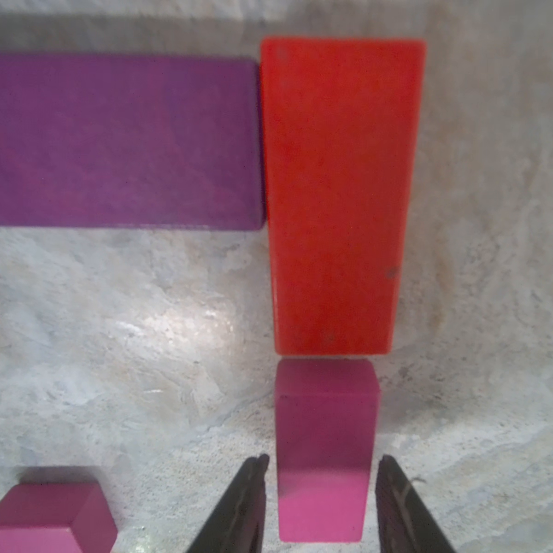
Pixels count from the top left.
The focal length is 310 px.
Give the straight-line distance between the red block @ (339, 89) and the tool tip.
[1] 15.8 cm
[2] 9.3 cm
2
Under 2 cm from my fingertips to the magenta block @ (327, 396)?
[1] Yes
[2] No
2
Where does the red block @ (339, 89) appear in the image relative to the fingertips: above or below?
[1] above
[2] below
1
